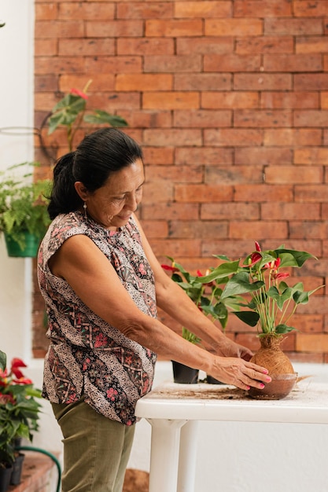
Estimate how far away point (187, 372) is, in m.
2.154
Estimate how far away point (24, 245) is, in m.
3.174
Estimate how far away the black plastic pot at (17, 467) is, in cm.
274.7
